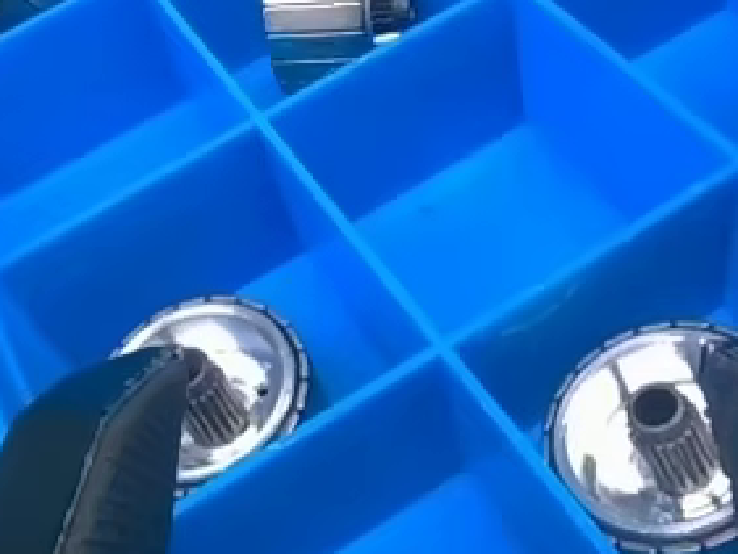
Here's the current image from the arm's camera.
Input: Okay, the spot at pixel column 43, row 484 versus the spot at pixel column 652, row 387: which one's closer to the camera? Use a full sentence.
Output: In the depth comparison of the spot at pixel column 43, row 484 and the spot at pixel column 652, row 387, the closer one is the spot at pixel column 43, row 484.
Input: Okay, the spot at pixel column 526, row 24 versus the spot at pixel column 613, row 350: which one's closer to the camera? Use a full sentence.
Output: In the depth comparison of the spot at pixel column 526, row 24 and the spot at pixel column 613, row 350, the closer one is the spot at pixel column 613, row 350.
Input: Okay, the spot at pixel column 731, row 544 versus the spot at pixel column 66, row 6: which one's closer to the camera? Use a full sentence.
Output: In the depth comparison of the spot at pixel column 731, row 544 and the spot at pixel column 66, row 6, the closer one is the spot at pixel column 731, row 544.
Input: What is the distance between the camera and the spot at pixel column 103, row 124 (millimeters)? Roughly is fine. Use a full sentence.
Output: From the viewpoint of this photo, the spot at pixel column 103, row 124 is 221mm away.
